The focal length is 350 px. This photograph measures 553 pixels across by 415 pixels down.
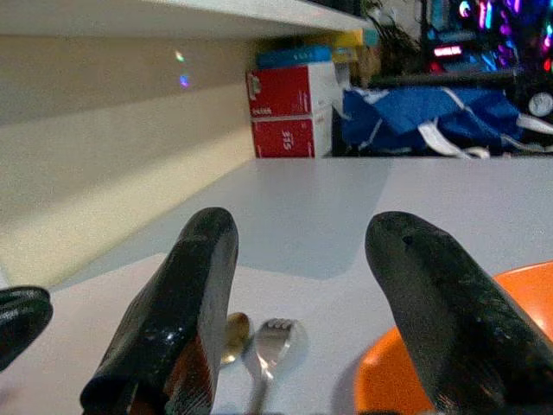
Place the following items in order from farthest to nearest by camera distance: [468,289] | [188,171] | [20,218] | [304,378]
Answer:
[188,171], [20,218], [304,378], [468,289]

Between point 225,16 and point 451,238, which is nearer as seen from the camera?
point 451,238

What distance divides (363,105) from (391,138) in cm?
10.3

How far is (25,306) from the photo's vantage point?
15.7 cm

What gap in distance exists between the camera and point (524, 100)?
75.8cm

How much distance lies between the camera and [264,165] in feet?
2.578

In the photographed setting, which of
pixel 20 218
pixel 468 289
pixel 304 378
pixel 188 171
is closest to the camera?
pixel 468 289

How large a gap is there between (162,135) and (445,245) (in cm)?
56.6

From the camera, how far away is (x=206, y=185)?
2.268 ft

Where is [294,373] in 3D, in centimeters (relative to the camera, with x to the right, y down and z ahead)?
(1.2, 11.6, 23.9)

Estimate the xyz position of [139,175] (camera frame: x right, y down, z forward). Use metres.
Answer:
(-0.211, -0.043, 0.538)

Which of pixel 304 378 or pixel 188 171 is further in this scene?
pixel 188 171

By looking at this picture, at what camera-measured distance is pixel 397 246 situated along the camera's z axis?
3.22 inches

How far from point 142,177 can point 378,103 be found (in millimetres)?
549

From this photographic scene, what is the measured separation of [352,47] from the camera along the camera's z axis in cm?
80.0

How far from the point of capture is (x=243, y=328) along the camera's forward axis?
27.5 centimetres

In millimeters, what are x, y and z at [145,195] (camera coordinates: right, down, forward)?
(-206, -11, 550)

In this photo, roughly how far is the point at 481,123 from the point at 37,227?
815 millimetres

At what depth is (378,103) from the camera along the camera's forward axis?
0.804 meters

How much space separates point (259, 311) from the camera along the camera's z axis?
305 mm

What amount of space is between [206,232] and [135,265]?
372 millimetres

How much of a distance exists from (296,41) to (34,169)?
0.643 meters

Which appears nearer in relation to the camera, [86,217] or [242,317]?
[242,317]
